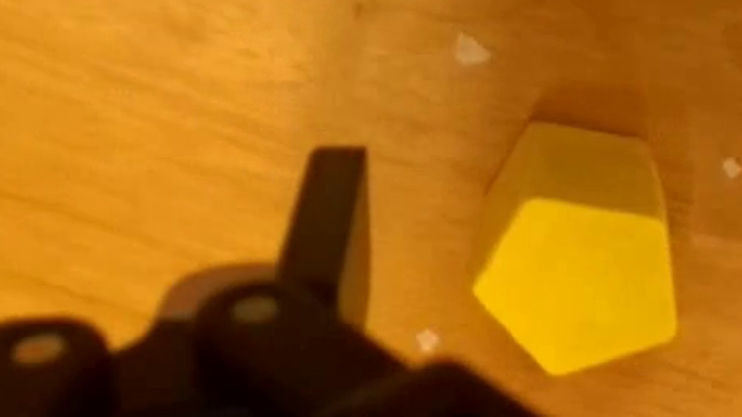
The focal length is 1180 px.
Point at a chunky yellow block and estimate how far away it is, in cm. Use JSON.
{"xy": [577, 259], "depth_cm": 21.0}
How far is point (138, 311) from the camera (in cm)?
27.5
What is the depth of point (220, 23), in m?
0.25
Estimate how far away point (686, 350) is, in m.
0.27
